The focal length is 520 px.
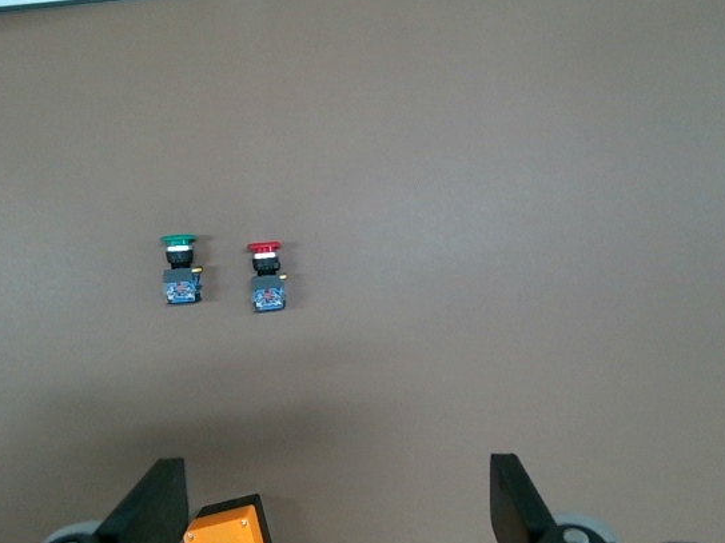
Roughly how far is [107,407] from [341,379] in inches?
10.98

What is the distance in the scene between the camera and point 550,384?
0.611 metres

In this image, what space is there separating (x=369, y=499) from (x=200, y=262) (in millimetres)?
346

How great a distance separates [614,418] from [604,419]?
0.043ft

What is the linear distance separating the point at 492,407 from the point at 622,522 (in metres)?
0.213

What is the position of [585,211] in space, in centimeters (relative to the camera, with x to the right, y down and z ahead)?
(26.7, -7.2, 61.2)

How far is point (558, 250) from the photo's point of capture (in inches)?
24.10

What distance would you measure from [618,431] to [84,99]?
2.465 feet

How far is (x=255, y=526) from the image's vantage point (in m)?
0.564

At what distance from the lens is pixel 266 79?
2.017ft

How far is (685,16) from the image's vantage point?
61.1cm

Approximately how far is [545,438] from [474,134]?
1.227 ft

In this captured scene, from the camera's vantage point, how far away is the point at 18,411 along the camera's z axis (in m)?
0.612

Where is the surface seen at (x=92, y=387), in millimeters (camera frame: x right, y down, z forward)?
(-319, 138, 613)

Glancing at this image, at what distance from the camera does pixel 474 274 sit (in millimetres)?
613

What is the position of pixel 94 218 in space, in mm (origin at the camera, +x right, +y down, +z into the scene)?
(-317, -63, 615)

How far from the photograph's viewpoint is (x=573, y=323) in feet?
2.007

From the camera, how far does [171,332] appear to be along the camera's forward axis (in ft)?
2.014
